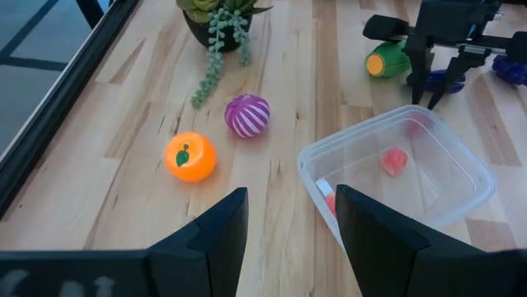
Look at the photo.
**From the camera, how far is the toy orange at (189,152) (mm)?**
272 mm.

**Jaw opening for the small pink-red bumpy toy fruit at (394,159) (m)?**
0.030 m.

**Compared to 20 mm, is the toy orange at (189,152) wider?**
Yep.

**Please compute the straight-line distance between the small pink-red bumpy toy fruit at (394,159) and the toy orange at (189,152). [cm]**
22.7 cm.

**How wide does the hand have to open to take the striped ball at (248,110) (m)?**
0.052 m.

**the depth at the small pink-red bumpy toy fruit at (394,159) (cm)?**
30.6 cm.

